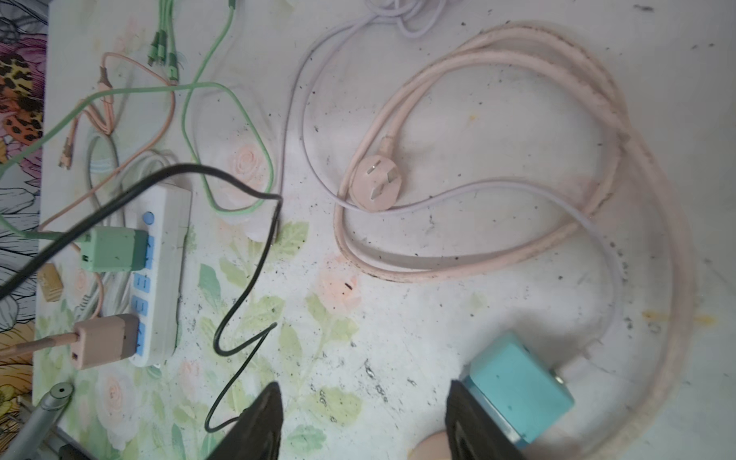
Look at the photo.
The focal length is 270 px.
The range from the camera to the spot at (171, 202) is 28.6 centimetres.
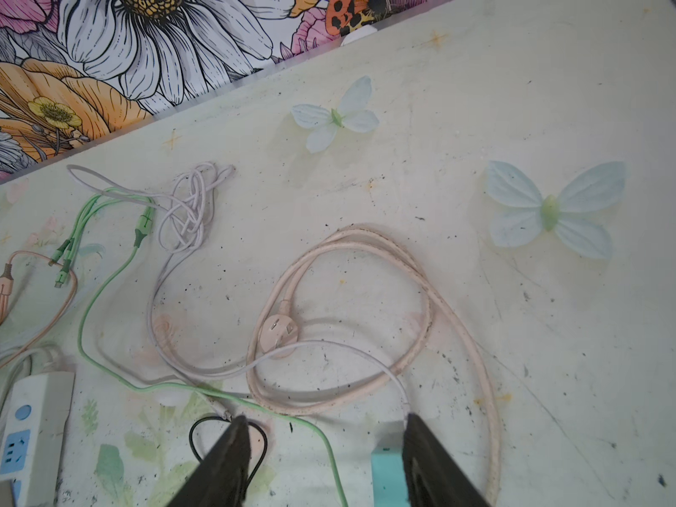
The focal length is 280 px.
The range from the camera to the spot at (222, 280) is 31.0 centimetres.
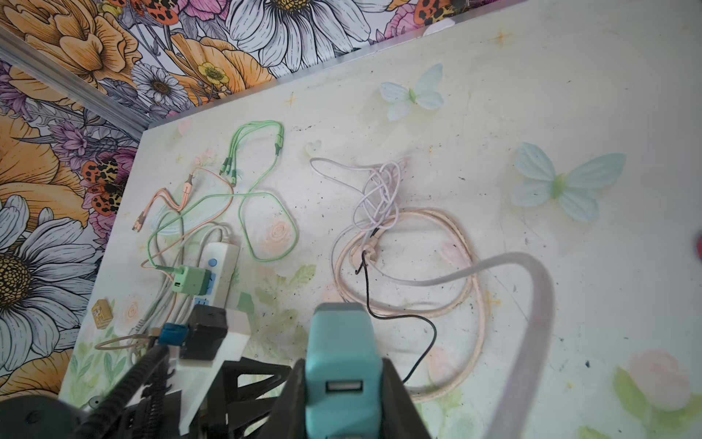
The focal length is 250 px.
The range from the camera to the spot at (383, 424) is 7.7 centimetres.
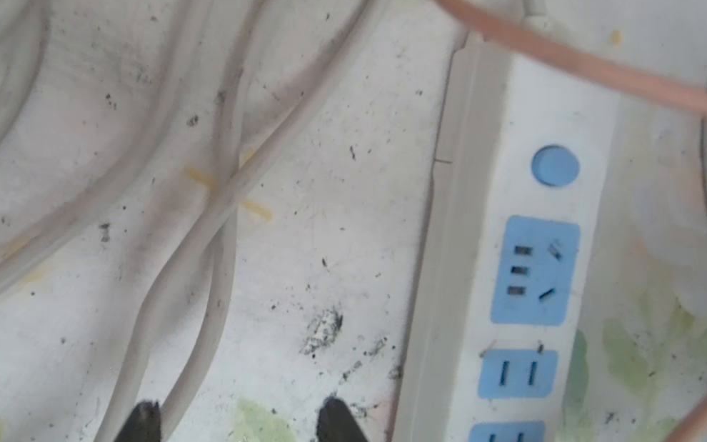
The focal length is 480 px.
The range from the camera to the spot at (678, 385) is 29.3 centimetres.
